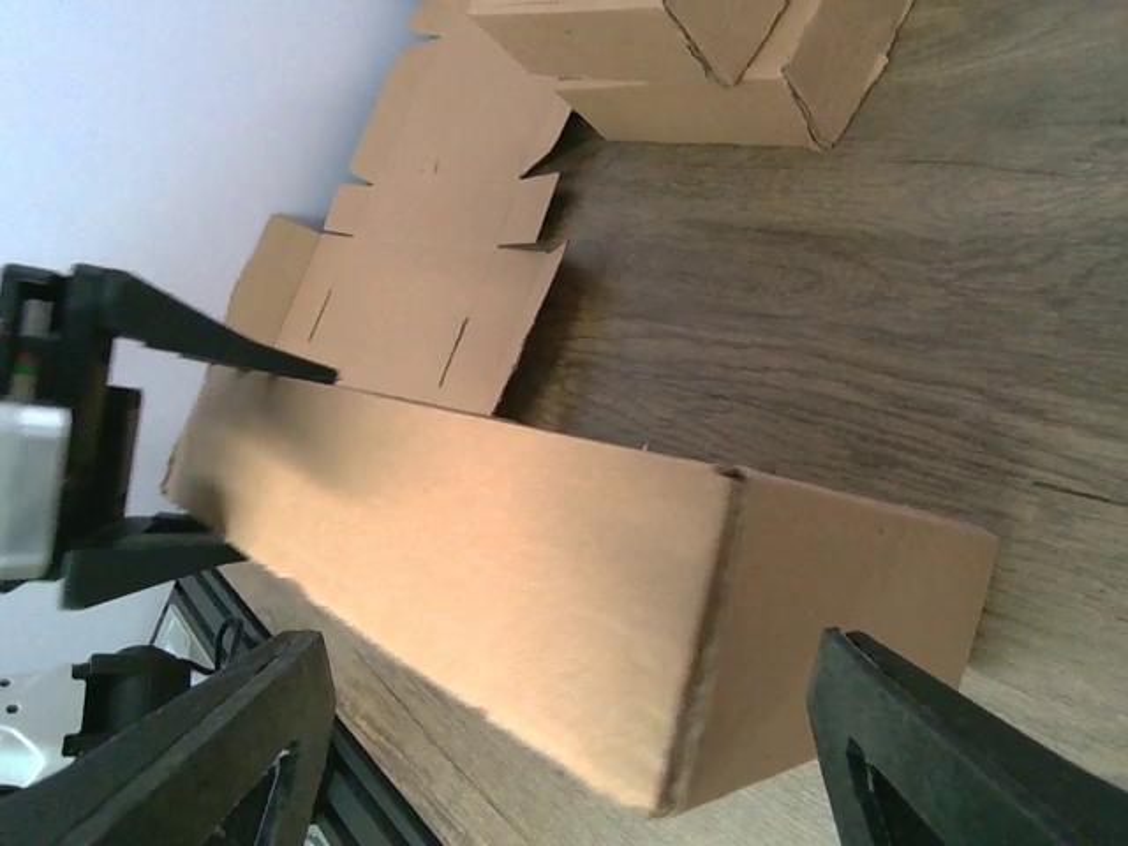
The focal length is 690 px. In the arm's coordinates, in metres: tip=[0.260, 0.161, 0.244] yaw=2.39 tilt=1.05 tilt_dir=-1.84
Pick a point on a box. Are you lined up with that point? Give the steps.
Box: at (596, 39)
Where the gripper would land if lowered straight down: (680, 684)
Gap right in the picture: about -0.082 m
Gap up in the picture: about 0.338 m
Picture right, in the arm's axes = (cos(yaw), sin(yaw)) = (cos(2.39), sin(2.39)) = (-0.731, 0.683)
Picture up, in the arm's axes = (-sin(yaw), cos(yaw)) = (-0.683, -0.731)
Move = gap right * picture right + gap up * picture up = -0.082 * (-0.731, 0.683) + 0.338 * (-0.683, -0.731) = (-0.171, -0.303) m
New position = tip + move = (0.260, 0.161) + (-0.171, -0.303) = (0.089, -0.142) m
Distance to move = sqrt((-0.171)^2 + (-0.303)^2) = 0.348 m
Lined up (within 0.02 m)? 0.348 >= 0.02, so no
